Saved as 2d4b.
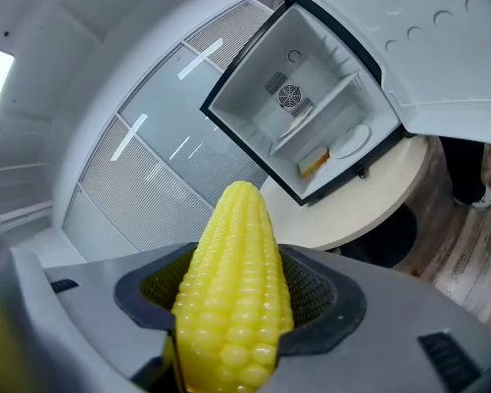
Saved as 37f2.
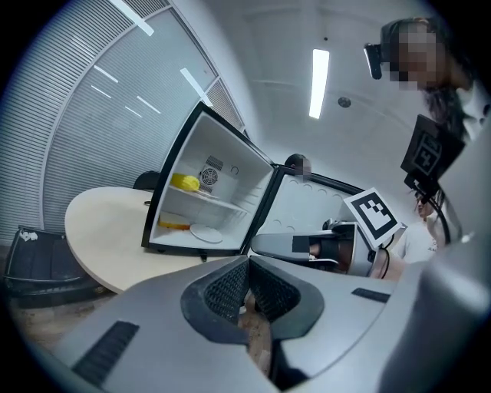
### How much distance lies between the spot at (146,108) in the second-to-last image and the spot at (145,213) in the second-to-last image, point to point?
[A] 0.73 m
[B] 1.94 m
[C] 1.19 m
[C] 1.19 m

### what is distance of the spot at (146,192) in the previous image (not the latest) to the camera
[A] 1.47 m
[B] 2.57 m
[A] 1.47 m

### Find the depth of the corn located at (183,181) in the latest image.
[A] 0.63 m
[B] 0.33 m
[B] 0.33 m

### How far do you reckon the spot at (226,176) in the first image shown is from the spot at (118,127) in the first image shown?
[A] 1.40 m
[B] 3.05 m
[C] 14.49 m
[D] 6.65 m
[A] 1.40 m

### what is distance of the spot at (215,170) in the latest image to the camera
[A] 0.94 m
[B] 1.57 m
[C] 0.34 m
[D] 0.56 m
[D] 0.56 m

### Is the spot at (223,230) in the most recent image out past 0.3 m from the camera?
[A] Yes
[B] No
[A] Yes

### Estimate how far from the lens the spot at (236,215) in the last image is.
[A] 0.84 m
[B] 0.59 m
[B] 0.59 m

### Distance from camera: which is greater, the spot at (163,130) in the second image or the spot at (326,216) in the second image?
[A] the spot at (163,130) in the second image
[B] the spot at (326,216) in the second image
[A] the spot at (163,130) in the second image

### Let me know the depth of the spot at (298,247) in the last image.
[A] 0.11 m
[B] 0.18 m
[A] 0.11 m

